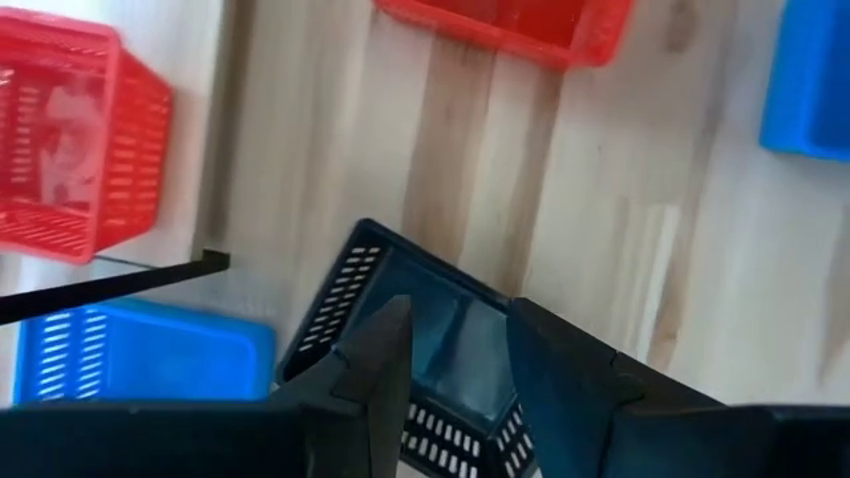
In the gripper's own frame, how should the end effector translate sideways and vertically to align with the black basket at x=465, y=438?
14mm to the right; 167mm down

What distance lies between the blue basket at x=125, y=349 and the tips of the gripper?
approx 323mm

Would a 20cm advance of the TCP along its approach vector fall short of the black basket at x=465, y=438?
no

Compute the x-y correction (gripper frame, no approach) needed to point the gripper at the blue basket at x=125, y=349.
238mm to the left; 129mm down

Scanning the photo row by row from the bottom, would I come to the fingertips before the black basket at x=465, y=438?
no

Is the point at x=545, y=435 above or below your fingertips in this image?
below

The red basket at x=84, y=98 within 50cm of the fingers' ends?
yes

